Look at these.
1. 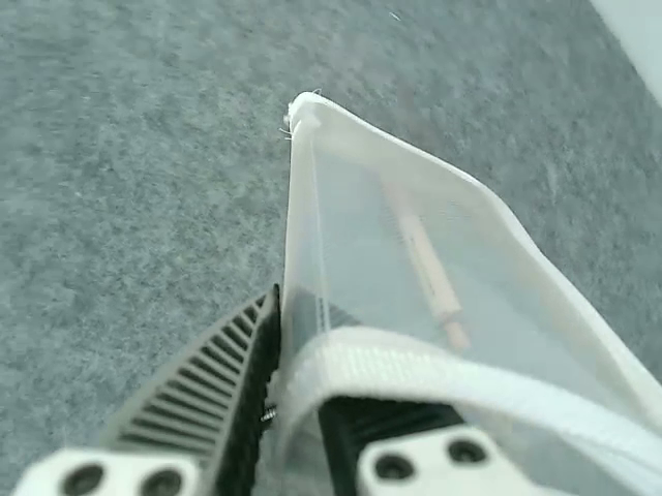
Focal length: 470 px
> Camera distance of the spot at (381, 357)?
3.8 inches.
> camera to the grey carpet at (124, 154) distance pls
9.2 inches.
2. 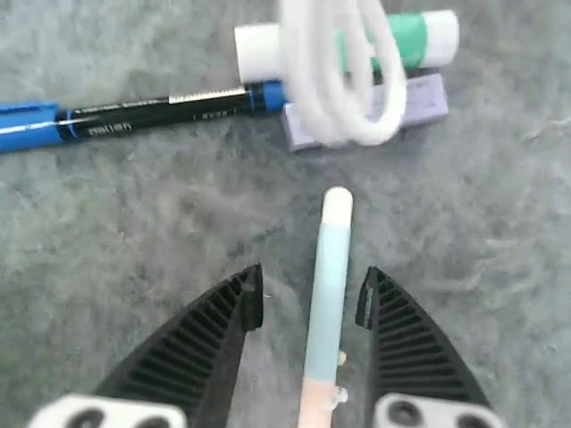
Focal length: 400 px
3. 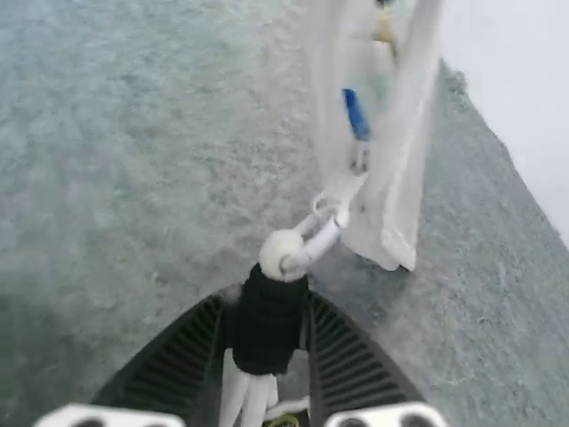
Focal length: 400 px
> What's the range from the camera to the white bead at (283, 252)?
4.7 inches.
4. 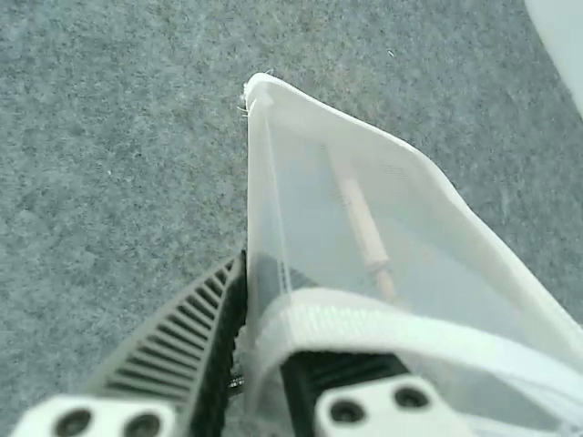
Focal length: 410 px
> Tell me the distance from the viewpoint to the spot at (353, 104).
11.0 inches.
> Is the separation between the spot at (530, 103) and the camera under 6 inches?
No.
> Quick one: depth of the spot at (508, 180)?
12.6 inches.
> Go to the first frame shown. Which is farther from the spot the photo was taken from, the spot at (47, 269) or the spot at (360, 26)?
The spot at (360, 26).
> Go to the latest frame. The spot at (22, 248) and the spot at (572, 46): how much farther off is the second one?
4.7 inches.
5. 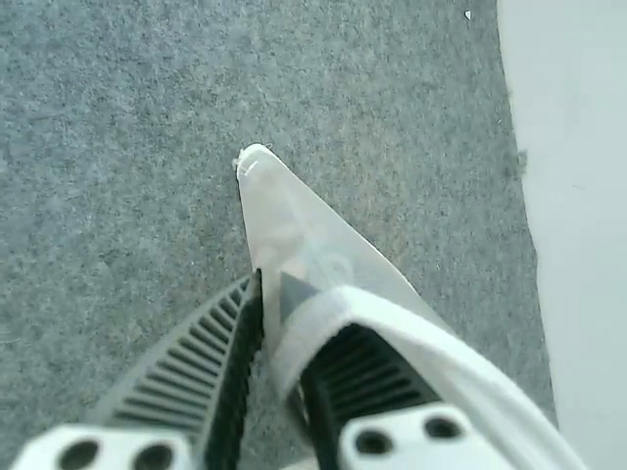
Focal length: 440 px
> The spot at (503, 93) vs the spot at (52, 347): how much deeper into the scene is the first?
7.6 inches.
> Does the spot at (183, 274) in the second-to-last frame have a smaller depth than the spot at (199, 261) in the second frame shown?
No.
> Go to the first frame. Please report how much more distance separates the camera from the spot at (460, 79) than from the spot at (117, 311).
2.5 inches.
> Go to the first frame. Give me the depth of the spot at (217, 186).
9.6 inches.
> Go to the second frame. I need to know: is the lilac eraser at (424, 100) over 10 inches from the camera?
No.
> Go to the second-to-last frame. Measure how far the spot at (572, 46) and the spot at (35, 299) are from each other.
16.8 inches.
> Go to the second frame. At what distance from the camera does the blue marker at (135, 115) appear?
6.1 inches.
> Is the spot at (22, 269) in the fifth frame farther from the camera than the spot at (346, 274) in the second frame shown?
Yes.
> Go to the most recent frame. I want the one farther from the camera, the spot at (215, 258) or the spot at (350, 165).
The spot at (350, 165).
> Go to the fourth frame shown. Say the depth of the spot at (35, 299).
8.6 inches.
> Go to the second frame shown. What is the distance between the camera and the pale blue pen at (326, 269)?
6.1 inches.
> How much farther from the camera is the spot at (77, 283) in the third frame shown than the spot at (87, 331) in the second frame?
1.8 inches.
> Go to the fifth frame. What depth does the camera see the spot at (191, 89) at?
10.1 inches.
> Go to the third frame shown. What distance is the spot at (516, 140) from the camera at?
16.6 inches.
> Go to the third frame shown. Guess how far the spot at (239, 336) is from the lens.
4.7 inches.
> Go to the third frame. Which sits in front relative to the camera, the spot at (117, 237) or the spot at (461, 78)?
The spot at (117, 237).
